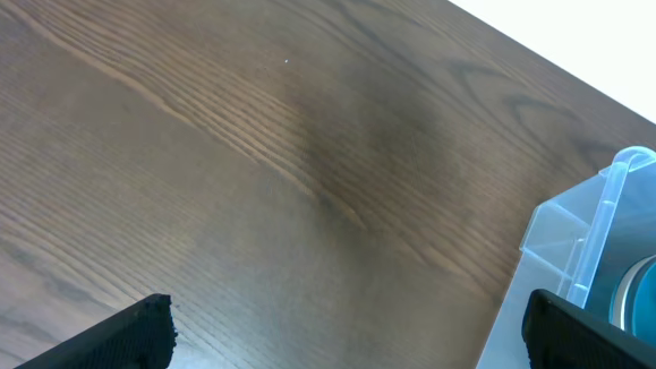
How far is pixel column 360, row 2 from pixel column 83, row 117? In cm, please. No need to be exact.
36
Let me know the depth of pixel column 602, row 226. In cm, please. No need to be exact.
28
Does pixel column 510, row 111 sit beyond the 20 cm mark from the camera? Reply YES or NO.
YES
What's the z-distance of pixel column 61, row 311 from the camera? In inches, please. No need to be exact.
13
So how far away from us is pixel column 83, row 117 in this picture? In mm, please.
391
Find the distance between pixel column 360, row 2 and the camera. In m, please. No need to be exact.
0.49
